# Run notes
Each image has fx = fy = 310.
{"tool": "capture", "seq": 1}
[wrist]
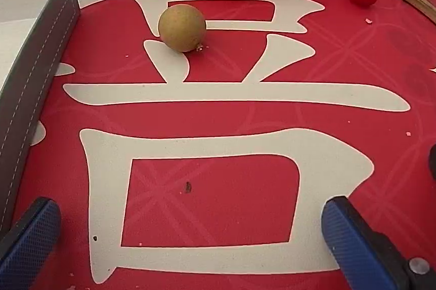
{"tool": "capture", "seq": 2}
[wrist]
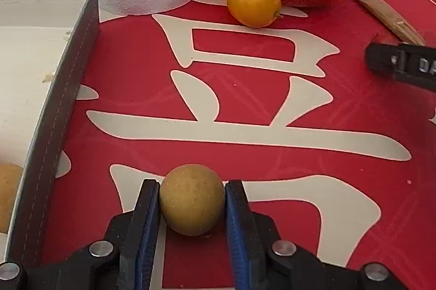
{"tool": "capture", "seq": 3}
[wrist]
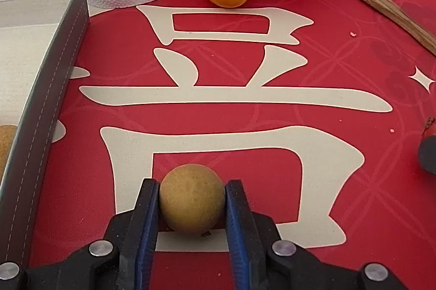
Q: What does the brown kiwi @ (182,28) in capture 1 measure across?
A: Somewhere near 2.5 centimeters.
